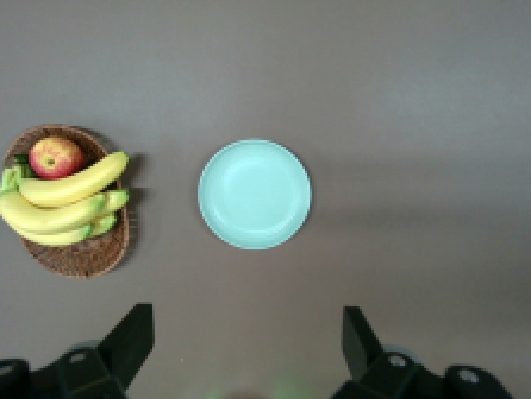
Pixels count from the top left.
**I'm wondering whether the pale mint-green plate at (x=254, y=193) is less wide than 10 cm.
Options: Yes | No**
No

